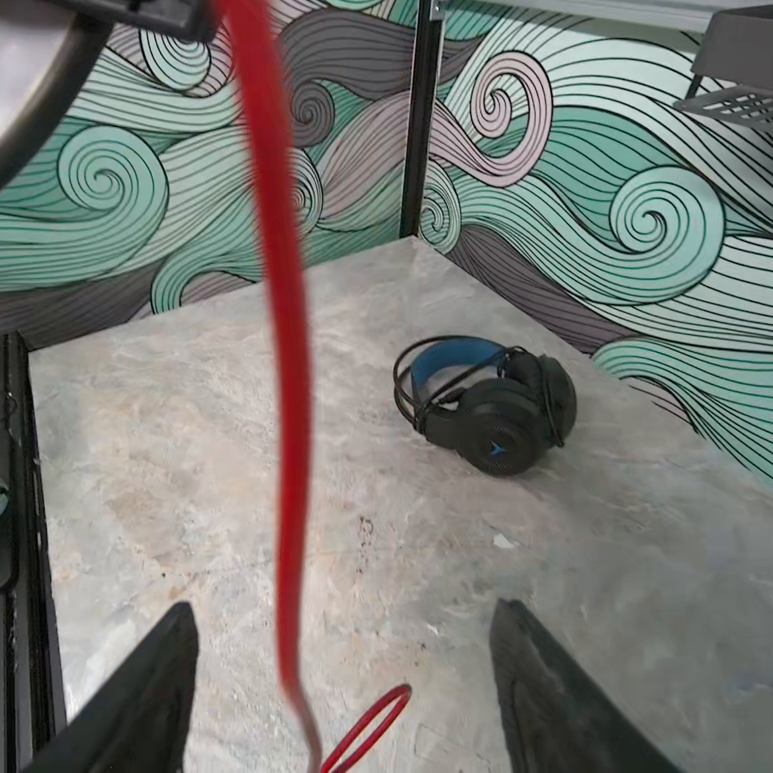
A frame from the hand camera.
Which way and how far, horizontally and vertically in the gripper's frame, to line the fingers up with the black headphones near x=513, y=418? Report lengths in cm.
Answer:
Right by 17.6 cm, down by 15.8 cm
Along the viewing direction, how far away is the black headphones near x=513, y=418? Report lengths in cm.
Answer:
45.4 cm
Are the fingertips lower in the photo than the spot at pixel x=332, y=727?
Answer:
No
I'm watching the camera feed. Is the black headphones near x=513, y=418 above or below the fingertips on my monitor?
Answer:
Above
